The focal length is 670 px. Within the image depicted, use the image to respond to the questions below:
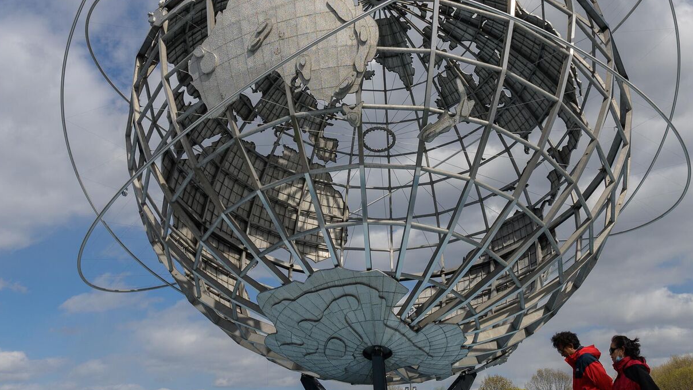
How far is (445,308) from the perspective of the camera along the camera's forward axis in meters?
17.1

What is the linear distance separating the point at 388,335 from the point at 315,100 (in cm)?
883

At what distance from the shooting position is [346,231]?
2103 cm

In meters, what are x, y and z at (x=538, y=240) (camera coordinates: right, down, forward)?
(5.61, 1.31, 19.26)

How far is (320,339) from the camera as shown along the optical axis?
17440 millimetres

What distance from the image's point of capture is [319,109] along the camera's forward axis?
46.7ft

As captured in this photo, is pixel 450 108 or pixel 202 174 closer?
pixel 202 174

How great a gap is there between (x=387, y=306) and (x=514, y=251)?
510 cm

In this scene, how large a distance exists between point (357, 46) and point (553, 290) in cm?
911

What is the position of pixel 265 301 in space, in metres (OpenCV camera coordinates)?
(-1.96, 2.62, 16.42)

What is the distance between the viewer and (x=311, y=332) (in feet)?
56.4

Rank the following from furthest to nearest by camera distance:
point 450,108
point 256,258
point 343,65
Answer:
point 450,108
point 256,258
point 343,65

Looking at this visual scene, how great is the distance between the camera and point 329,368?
1894cm

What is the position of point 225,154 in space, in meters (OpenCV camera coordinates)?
(-3.37, -1.12, 18.91)

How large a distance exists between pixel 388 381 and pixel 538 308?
17.0 ft

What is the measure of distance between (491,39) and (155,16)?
361 inches

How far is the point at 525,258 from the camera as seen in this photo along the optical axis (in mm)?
19999

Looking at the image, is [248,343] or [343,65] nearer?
[343,65]

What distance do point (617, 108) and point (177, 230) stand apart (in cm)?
1252

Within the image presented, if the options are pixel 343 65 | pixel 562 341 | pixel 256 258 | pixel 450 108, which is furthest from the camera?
pixel 450 108

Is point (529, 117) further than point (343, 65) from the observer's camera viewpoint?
Yes

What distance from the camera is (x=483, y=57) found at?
1957 centimetres

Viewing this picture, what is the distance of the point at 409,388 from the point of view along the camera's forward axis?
201 ft
